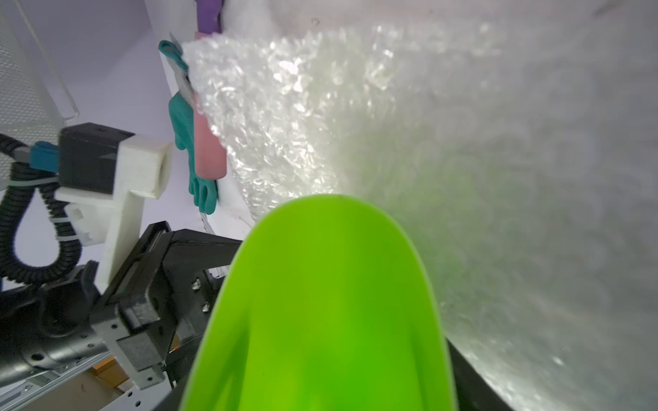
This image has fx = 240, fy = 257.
| pixel of the wrap | [305, 103] |
| the spot at [570, 337]/the spot at [440, 277] farther from lens | the spot at [440, 277] |
